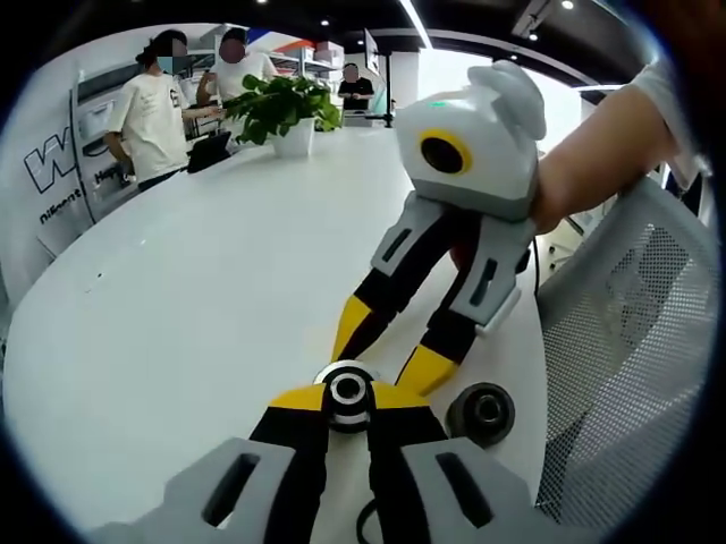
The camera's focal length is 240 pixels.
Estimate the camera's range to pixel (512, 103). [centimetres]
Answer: ~7.2 cm.
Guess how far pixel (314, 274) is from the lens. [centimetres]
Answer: ~23.0 cm.
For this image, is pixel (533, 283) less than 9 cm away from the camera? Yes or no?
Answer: No.
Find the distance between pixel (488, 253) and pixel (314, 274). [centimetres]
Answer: ~16.1 cm.
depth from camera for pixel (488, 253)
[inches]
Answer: ~4.5 in.
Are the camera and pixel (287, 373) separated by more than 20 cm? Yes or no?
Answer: No.
